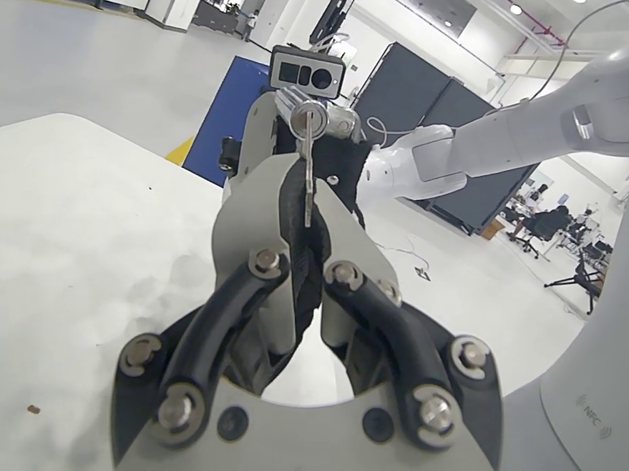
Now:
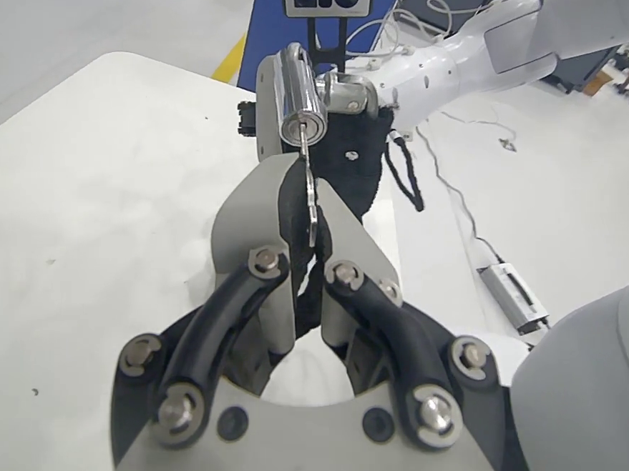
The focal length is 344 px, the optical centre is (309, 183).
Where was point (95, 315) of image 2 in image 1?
out of view
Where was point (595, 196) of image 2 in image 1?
[499, 330]
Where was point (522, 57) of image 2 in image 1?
[441, 171]
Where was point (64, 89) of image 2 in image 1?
[5, 132]
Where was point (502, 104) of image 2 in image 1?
[416, 238]
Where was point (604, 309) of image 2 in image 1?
[528, 392]
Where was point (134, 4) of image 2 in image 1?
[85, 92]
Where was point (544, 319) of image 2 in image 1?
hidden
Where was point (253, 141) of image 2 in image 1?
[195, 218]
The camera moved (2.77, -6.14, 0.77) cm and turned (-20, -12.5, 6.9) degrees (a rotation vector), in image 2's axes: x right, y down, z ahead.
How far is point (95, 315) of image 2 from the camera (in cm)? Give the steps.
In image 1: out of view, so can't triangulate
Depth by eye ≈ 32.7 cm
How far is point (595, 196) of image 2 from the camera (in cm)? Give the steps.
In image 1: (499, 330)
Lens distortion: too large to triangulate
Depth by eye ≈ 233.8 cm
